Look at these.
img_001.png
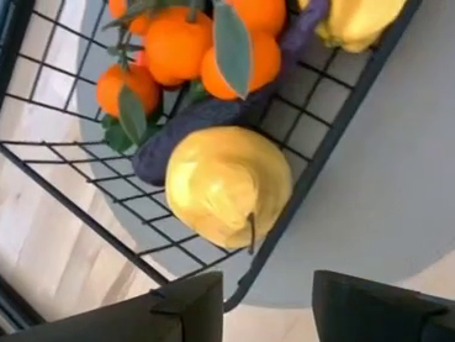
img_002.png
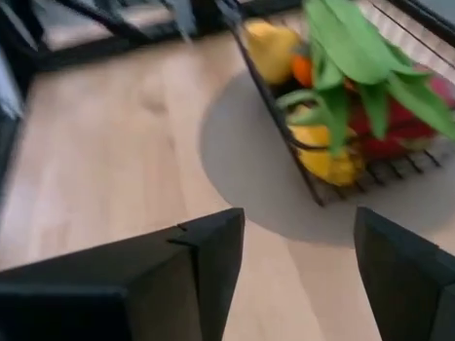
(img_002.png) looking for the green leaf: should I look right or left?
Right.
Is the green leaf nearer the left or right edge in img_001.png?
Left.
